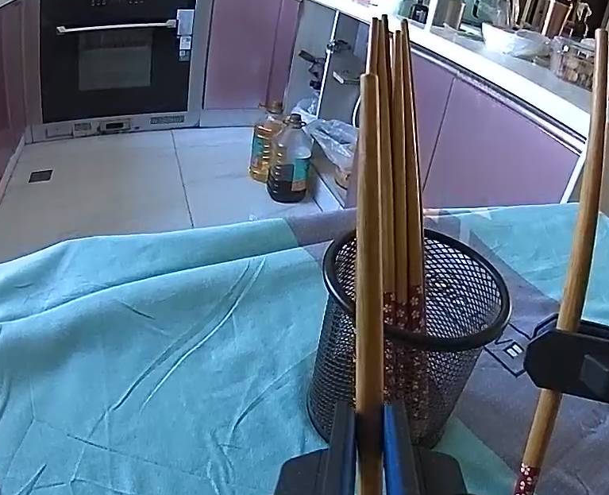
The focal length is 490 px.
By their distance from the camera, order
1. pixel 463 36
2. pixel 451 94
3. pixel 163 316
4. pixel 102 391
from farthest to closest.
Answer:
pixel 463 36, pixel 451 94, pixel 163 316, pixel 102 391

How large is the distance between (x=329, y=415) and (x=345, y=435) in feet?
0.48

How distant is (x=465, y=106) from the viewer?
1.01 metres

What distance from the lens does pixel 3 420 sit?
222 millimetres

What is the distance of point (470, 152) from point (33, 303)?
925 millimetres

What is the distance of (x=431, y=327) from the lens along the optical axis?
0.24 m

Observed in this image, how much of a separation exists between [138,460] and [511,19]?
70.00 inches

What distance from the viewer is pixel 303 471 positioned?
9.2cm

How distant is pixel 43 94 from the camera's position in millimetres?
2032

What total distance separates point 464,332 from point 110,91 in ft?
7.66

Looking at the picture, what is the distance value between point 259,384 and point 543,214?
1.304 feet

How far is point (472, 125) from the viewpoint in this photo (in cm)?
98.6

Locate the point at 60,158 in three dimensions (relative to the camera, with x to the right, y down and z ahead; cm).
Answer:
(-112.7, -42.3, 203.1)

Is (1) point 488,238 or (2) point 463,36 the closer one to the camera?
(1) point 488,238

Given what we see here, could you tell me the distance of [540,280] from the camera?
39.9 centimetres

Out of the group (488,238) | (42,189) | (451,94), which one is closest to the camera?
(488,238)

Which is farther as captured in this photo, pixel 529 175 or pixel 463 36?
pixel 463 36

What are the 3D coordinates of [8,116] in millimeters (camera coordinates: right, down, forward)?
(-1317, -596, 1819)

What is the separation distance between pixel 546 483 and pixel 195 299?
0.814 feet

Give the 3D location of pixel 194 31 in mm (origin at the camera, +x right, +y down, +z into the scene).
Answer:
(-541, -1021, 2121)

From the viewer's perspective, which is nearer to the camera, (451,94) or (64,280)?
(64,280)

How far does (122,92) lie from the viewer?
2.19 m

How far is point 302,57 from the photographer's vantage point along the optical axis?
2.04 m
